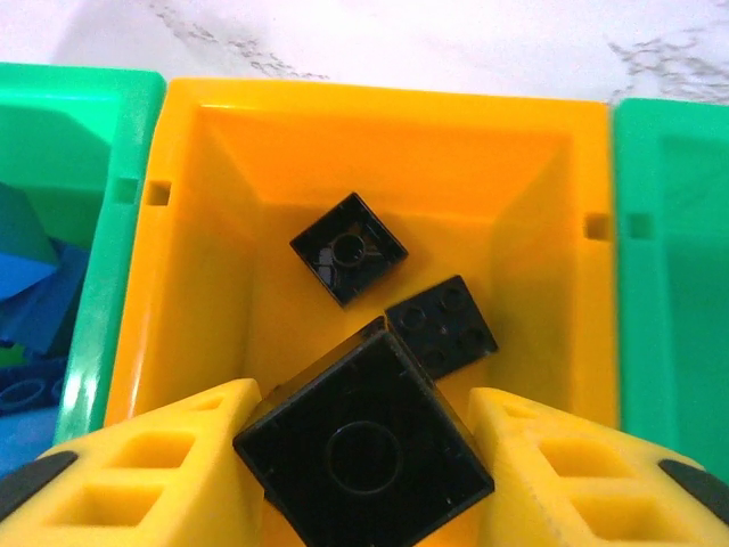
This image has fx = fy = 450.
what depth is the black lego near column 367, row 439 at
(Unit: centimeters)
about 7.7 cm
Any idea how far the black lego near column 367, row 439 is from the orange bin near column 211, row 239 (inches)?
about 3.4 in
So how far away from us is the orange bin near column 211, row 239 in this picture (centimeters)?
about 13.7 cm
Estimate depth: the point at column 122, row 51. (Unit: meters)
about 0.209 m
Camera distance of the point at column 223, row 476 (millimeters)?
about 70 mm
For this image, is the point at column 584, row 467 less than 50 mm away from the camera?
no
